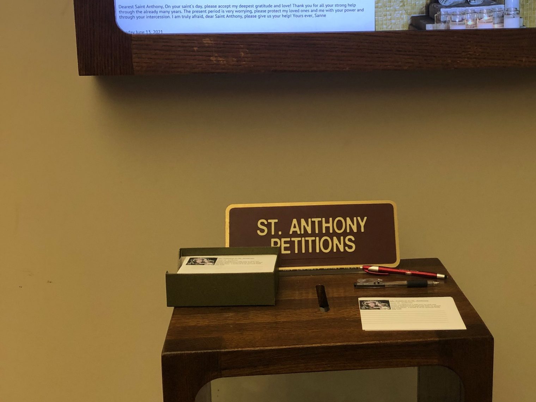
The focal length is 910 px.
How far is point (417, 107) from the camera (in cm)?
175.9
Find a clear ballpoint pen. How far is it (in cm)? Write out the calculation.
Position in the image: (395, 284)
Edges: (355, 284), (439, 282)
Size in the image = √((439 − 355)² + (284 − 282)²) = 84 px
Actual size ≈ 13.7 cm
Depth = focal length × actual size ÷ size in the image = 910 × 13.7 ÷ 84 = 148.4 cm
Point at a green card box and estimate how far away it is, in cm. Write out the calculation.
Position in the image: (222, 282)
Edges: (166, 286), (276, 277)
Size in the image = √((276 − 166)² + (286 − 277)²) = 110 px
Actual size ≈ 17.2 cm
Depth = focal length × actual size ÷ size in the image = 910 × 17.2 ÷ 110 = 142.3 cm
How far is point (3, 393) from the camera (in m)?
1.749
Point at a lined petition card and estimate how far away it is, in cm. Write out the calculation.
Position in the image: (410, 313)
Edges: (359, 312), (460, 316)
Size in the image = √((460 − 359)² + (316 − 312)²) = 101 px
Actual size ≈ 15.3 cm
Depth = focal length × actual size ÷ size in the image = 910 × 15.3 ÷ 101 = 137.9 cm
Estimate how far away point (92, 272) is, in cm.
174.4
